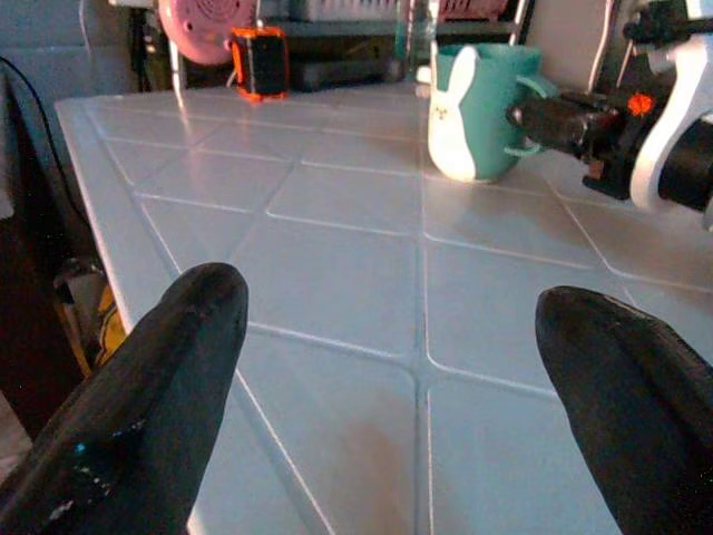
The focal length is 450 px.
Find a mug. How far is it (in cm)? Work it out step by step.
Location: (479, 106)
Endpoints: (491, 44), (491, 180)
Size in the image = 180 - 44 = 136 px
Actual size ≈ 10.3 cm
Distance = focal length · actual size / size in the image = 450 · 10.3 / 136 = 34.1 cm
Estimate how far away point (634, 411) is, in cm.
6.8
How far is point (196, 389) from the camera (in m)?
0.07
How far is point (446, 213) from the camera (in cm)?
31.1
